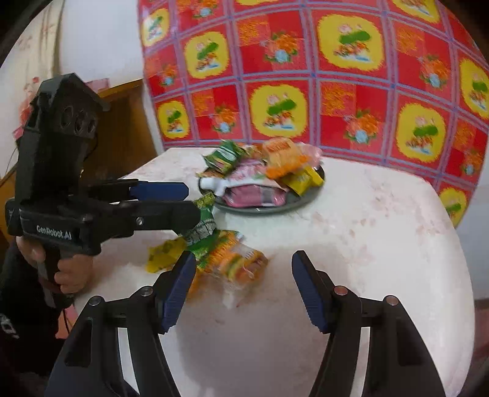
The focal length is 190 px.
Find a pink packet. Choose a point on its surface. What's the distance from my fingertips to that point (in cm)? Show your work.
Where the fingertips would meet: at (246, 256), depth ≈ 12.9 cm
Pink packet: at (250, 194), depth ≈ 19.8 cm
Ahead = object depth - fingertip depth = 19.8 - 12.9 = 6.9 cm
Right of the fingertips ≈ 0.5 cm
Down from the fingertips ≈ -4.7 cm
Total distance = √(ahead² + right² + down²) = √(6.9² + 0.5² + (-4.7)²) = 8.4 cm
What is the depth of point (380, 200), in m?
0.200
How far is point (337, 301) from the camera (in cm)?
6.7
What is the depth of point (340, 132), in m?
0.303
